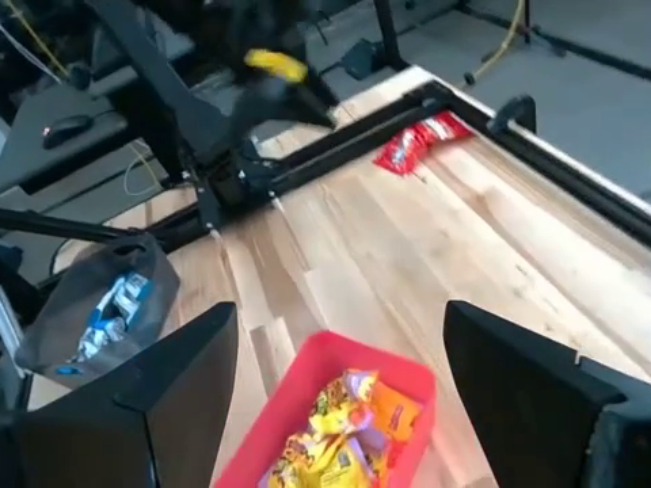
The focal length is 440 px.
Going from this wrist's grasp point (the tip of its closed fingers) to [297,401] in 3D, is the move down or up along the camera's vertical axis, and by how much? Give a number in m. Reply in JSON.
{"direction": "down", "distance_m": 0.130}

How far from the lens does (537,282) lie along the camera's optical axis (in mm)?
455

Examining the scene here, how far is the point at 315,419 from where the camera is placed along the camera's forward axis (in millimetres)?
378

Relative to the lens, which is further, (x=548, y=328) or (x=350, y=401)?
(x=548, y=328)

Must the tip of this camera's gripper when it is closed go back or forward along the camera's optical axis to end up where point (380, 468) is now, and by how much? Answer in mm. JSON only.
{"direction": "forward", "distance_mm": 247}

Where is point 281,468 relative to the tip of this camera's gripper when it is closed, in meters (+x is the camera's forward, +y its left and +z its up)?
(0.257, 0.043, -0.171)

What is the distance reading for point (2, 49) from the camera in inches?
114.37

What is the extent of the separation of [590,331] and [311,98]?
0.33 meters

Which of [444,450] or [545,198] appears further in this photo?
[545,198]

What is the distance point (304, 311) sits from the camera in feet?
1.72

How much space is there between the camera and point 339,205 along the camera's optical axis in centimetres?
63.7

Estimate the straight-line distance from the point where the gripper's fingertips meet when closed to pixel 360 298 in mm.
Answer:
406

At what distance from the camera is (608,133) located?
1.78 m

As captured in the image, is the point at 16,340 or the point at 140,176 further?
the point at 140,176

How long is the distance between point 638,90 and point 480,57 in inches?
32.84

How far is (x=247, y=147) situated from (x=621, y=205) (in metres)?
0.56

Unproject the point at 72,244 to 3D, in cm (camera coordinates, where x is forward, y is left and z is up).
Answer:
(79.4, 47.2, -0.1)

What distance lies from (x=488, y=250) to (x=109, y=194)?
271.2 centimetres

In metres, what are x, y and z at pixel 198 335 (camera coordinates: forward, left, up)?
(0.083, 0.024, -0.018)

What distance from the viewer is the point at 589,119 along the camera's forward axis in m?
1.87

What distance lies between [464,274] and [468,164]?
19.0cm

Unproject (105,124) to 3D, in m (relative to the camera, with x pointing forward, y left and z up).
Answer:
(1.008, 0.520, 0.283)

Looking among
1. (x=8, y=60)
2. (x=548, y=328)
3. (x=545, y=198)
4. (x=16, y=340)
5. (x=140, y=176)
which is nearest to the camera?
(x=548, y=328)

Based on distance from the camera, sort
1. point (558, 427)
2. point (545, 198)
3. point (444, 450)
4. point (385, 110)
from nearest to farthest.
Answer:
point (558, 427) → point (444, 450) → point (545, 198) → point (385, 110)

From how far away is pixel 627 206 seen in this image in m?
0.47

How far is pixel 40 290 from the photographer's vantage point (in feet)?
2.18

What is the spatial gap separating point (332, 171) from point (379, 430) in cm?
42.4
